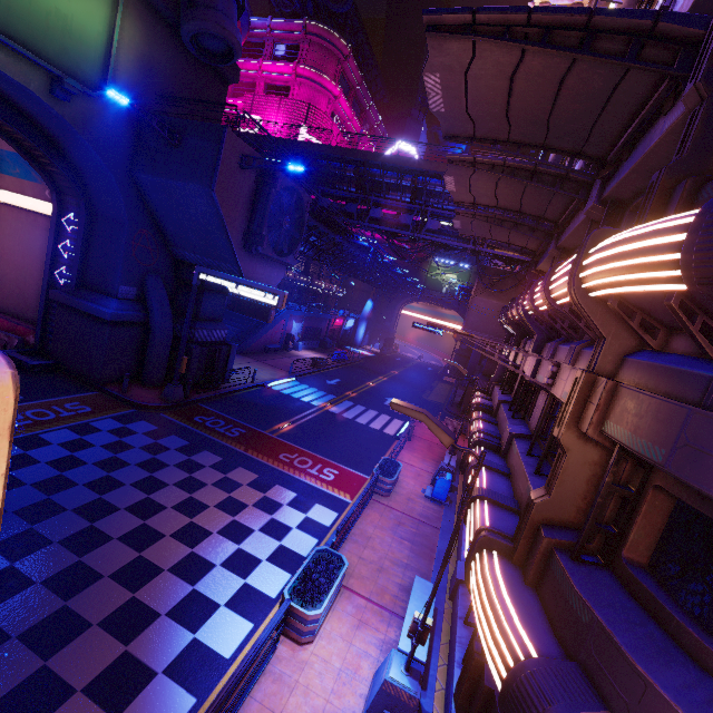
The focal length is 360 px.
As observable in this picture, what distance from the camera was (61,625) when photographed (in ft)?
24.0

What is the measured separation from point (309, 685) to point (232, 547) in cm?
438

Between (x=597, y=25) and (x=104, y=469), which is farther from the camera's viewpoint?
(x=104, y=469)

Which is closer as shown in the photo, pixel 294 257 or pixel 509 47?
pixel 509 47

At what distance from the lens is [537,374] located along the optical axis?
9.35 m

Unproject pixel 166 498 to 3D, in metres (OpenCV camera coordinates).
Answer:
(-6.31, 4.72, 11.85)

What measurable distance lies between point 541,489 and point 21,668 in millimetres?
9642

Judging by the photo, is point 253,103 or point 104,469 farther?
point 253,103

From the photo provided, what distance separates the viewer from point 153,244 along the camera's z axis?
63.4 ft

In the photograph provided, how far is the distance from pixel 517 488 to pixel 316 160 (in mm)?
31068

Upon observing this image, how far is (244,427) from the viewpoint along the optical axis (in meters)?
18.8

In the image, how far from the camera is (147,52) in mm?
16141

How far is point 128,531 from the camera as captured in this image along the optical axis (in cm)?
1009

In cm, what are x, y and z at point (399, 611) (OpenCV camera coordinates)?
(117, 697, 977)

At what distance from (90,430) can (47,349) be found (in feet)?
30.4

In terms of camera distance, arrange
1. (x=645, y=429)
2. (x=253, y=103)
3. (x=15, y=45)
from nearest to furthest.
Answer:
1. (x=645, y=429)
2. (x=15, y=45)
3. (x=253, y=103)

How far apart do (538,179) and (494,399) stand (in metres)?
10.1

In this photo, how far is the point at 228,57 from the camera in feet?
56.3

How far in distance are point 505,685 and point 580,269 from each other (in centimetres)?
497

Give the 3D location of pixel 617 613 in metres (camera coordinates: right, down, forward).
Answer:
(2.73, 2.68, 3.73)

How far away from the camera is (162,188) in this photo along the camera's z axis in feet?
55.7

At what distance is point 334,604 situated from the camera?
9.41 metres

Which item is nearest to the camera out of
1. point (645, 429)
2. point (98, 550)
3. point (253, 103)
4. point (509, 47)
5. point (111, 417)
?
point (645, 429)
